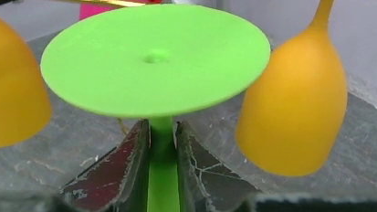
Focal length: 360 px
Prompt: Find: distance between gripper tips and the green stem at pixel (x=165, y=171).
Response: 2.5 cm

